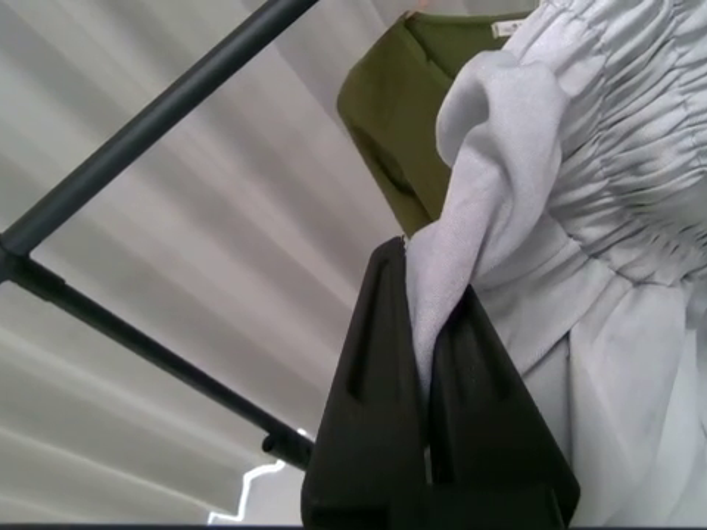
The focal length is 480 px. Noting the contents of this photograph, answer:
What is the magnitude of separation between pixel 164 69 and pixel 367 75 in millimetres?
533

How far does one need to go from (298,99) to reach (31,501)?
121.5 centimetres

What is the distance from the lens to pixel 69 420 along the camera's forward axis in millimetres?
1197

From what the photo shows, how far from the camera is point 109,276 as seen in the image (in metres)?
1.07

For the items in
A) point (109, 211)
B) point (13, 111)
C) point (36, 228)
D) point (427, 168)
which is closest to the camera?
point (36, 228)

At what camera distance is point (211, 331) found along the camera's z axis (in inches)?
48.92

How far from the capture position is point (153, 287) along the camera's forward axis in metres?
1.13

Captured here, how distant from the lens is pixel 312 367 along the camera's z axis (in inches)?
56.72

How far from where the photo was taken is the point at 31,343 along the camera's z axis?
1073mm

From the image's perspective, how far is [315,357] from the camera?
1424mm

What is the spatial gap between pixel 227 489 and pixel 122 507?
11.85 inches

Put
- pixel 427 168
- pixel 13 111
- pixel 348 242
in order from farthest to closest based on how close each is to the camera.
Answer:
pixel 348 242 → pixel 13 111 → pixel 427 168

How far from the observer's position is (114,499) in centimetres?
134.1

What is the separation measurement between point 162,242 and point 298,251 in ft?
1.04

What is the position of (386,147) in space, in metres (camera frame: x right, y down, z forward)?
(0.045, -0.152, 0.619)

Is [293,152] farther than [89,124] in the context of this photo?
Yes

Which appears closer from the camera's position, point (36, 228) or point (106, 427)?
point (36, 228)

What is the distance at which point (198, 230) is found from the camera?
1.10 m

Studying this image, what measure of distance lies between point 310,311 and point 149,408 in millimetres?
498

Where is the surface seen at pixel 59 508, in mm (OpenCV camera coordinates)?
(-781, 650, 1279)

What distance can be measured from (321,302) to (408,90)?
34.02 inches

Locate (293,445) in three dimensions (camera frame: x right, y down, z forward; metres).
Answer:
(-0.078, 0.242, 0.639)

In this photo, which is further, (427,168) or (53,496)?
(53,496)
